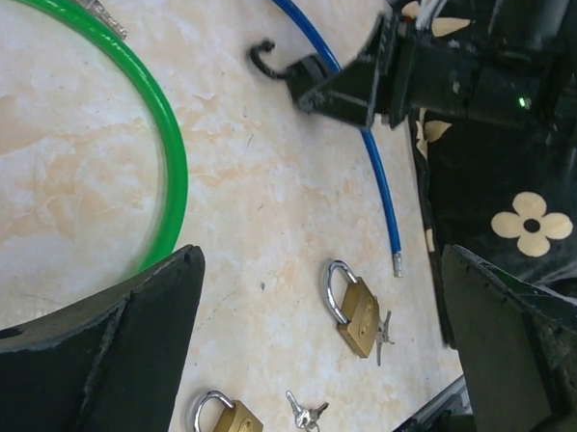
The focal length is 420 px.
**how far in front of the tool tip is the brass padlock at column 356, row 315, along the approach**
9.8cm

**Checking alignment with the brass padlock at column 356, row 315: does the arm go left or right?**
right

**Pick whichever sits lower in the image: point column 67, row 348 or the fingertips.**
point column 67, row 348

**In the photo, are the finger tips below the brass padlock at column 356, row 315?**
no

